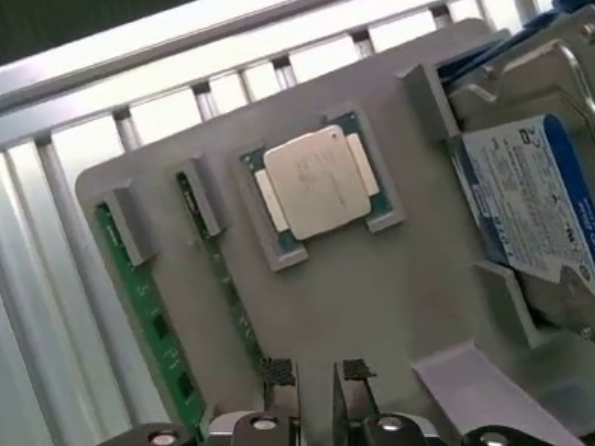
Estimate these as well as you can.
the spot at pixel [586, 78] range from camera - 14.3 centimetres
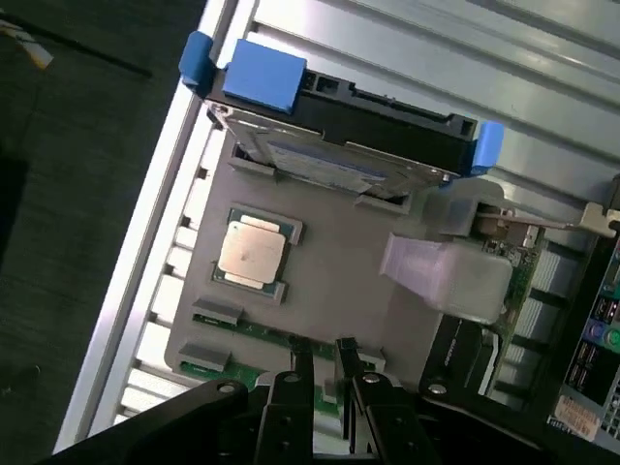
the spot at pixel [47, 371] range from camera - 115.6 centimetres
